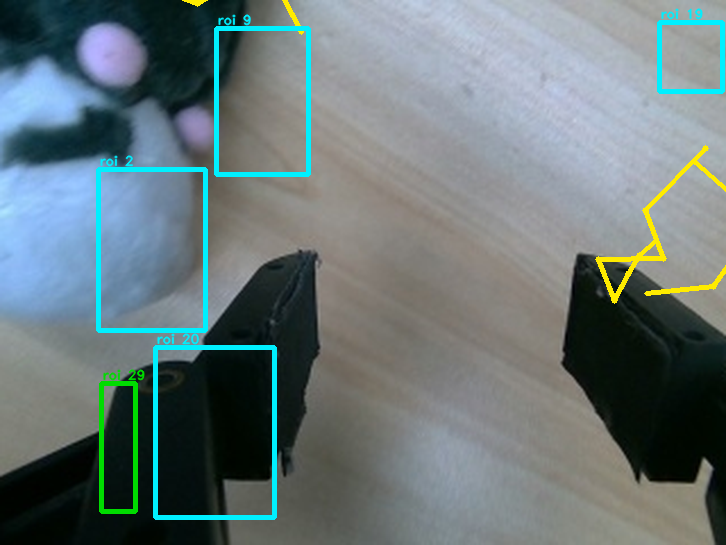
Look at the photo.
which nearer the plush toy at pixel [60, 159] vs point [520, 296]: The plush toy at pixel [60, 159]
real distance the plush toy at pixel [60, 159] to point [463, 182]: 0.10 m
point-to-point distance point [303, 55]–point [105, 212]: 0.07 m
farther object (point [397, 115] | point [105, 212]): Point [397, 115]
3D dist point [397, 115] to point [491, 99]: 0.03 m
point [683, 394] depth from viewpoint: 0.07 m
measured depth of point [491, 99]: 0.14 m
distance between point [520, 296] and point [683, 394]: 0.08 m
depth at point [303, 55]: 0.13 m
